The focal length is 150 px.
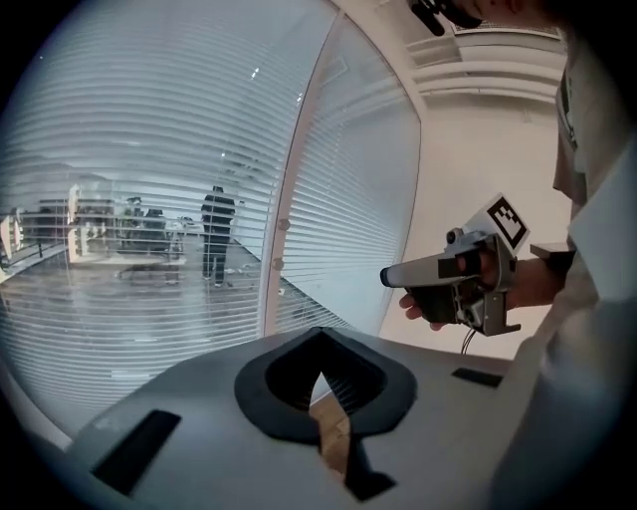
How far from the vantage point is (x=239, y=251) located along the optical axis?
0.343m

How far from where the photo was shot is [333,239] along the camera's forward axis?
0.576 metres

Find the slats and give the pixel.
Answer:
[149, 198]

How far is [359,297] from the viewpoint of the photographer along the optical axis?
2.748 feet

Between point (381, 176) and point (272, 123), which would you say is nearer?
point (272, 123)

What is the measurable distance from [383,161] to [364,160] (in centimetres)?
18.8

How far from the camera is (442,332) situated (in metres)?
0.983

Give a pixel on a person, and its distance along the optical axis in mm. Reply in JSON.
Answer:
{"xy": [216, 235], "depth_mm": 300}

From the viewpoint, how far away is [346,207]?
22.90 inches

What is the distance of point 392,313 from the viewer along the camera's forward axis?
122.1 centimetres

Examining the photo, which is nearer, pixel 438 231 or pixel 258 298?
pixel 258 298

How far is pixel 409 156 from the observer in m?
0.902

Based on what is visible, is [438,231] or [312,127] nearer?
[312,127]

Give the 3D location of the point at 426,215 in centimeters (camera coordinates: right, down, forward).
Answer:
(90.3, -32.6, 109.1)

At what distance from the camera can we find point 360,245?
27.98 inches

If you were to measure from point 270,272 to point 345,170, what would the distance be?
45.8cm

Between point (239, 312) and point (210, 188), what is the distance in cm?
31.9

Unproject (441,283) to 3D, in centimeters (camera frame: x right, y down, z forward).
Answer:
(11.9, 2.8, 12.2)

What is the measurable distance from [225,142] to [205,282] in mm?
320
